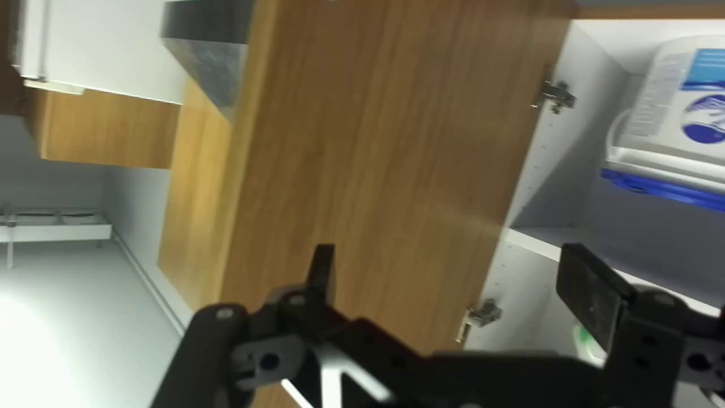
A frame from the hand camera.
From the camera, how far is the white cabinet at (x=591, y=119)? Report lengths in centimeters.
68.1 centimetres.
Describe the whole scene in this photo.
The view is tilted and shows an open cupboard with a wood-look door and a pale interior. A white container with a blue rim sits inside on the right, and other cabinets and a pale wall are on the left. Black gripper parts reach in along the bottom edge.
Can you tell how far the point at (x=248, y=200) is from the camera? Report lengths in centimeters.
37.0 centimetres.
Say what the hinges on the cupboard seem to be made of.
The hinges seem to be made of metal.
Estimate how far from the lens the point at (x=626, y=152) is. Report lengths in centimeters.
55.0 centimetres.
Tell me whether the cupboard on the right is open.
Yes, it's open.
Which lies at a shorter distance from the camera: the point at (x=214, y=334) or the point at (x=425, y=330)?
The point at (x=214, y=334).
